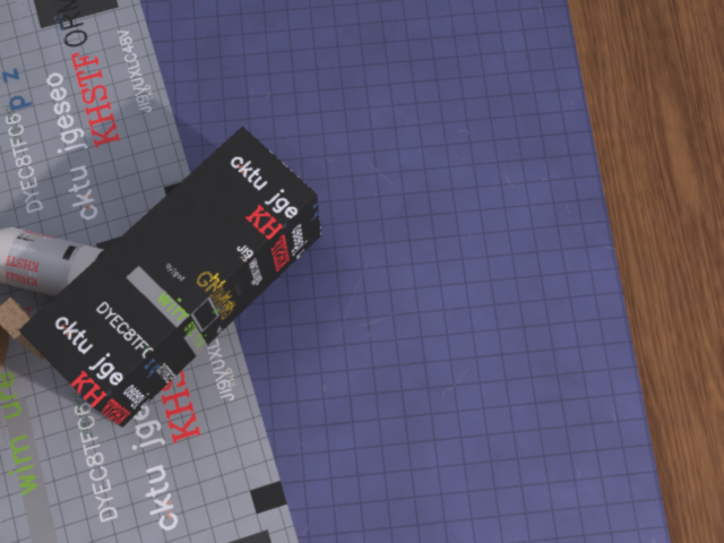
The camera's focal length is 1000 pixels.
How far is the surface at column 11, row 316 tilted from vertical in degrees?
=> About 90°.
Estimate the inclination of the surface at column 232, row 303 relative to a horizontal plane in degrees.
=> About 90°.
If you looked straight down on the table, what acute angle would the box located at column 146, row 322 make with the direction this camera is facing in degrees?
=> About 43°.
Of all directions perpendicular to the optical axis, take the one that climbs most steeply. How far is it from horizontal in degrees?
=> About 18°.
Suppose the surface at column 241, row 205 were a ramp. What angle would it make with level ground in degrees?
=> About 0°.
